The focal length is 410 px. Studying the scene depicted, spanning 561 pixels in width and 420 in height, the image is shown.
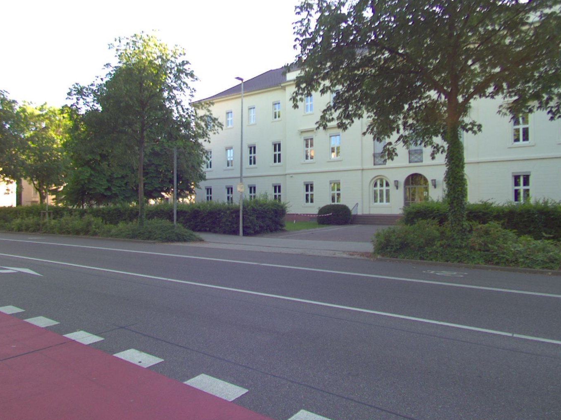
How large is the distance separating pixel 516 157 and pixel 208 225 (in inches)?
825

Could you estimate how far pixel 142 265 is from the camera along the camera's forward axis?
10301mm

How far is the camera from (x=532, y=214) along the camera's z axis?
1608 centimetres

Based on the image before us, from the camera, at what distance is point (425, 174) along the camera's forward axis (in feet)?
107

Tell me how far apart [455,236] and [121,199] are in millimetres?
25676

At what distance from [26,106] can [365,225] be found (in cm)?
3915

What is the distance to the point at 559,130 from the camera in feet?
92.4

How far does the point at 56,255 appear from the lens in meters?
12.1

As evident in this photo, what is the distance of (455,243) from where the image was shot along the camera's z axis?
12271 mm

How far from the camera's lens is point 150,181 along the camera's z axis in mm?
32127

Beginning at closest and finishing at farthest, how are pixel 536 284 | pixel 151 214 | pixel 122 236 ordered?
1. pixel 536 284
2. pixel 122 236
3. pixel 151 214

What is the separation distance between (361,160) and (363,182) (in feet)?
6.13

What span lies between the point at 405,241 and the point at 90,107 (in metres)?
16.9

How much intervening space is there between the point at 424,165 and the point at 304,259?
22.9 m

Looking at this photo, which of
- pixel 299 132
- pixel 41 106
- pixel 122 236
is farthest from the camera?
pixel 41 106

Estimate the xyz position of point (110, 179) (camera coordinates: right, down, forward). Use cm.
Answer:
(-1368, -239, 3171)

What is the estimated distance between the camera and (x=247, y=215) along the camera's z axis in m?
22.5

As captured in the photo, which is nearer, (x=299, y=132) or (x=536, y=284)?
(x=536, y=284)

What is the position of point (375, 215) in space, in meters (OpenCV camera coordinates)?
(7.63, 0.38, 35.01)

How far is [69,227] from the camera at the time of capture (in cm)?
2123

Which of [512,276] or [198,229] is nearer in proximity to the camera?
[512,276]

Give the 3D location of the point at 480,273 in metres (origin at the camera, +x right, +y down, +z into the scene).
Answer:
(4.54, 1.42, 10.17)

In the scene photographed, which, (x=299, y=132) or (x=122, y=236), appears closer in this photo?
(x=122, y=236)
